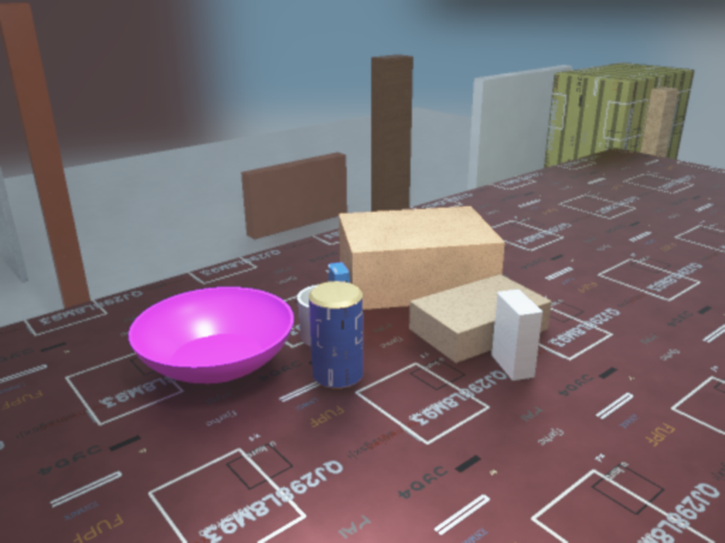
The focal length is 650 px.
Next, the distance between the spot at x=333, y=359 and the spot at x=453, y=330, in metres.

0.170 m

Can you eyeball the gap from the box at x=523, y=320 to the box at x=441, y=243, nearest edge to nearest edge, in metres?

0.157 m

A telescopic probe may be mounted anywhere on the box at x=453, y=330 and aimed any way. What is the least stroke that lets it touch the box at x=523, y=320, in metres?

0.011 m

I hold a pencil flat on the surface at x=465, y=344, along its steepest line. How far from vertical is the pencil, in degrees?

0 degrees

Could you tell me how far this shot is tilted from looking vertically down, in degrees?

65 degrees

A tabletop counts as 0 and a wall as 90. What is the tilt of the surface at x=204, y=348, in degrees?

0 degrees

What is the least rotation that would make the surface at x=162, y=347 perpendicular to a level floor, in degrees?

50 degrees

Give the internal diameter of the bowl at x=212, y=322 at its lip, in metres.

0.206 m

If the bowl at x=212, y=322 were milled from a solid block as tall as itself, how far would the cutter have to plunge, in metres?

0.052 m

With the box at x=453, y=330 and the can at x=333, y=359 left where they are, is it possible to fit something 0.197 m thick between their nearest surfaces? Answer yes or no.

no

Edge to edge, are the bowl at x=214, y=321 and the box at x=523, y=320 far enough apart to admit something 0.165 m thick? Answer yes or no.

yes

